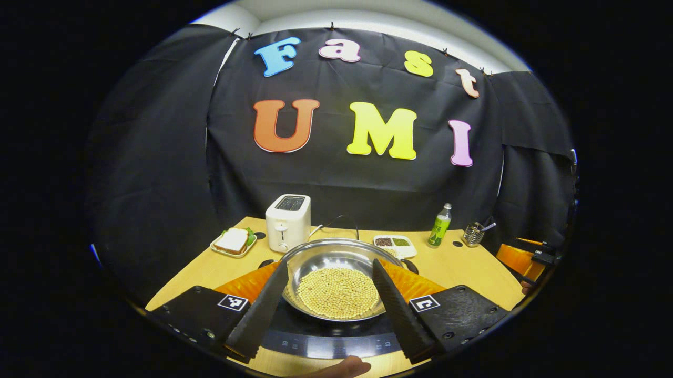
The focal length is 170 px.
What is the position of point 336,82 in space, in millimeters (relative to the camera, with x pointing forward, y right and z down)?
(664, 6, -617)

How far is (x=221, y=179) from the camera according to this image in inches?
27.29

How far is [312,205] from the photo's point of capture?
2.580 feet

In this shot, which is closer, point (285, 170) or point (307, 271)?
point (307, 271)

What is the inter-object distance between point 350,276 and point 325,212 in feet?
1.556

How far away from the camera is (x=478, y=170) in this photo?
0.710 m

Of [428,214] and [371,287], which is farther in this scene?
[428,214]

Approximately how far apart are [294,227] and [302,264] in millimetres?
139

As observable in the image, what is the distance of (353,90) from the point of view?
2.232ft

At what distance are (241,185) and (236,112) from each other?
0.424 meters

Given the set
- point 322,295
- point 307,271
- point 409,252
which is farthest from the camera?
point 409,252

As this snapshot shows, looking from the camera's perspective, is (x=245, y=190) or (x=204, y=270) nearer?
(x=204, y=270)

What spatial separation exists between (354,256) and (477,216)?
905mm

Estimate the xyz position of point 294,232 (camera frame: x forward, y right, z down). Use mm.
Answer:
(474, -121, 135)

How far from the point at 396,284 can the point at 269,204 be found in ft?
2.474

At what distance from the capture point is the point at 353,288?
311 mm

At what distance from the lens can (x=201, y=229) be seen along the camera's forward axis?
1.992 feet

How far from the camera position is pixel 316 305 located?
0.258 metres

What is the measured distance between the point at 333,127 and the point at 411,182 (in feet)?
1.582

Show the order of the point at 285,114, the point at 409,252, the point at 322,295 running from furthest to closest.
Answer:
1. the point at 285,114
2. the point at 409,252
3. the point at 322,295

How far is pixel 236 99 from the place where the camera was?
61.8cm

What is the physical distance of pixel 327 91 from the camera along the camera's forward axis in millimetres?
673

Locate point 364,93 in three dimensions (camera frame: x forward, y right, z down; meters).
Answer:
(0.686, 0.143, -0.554)
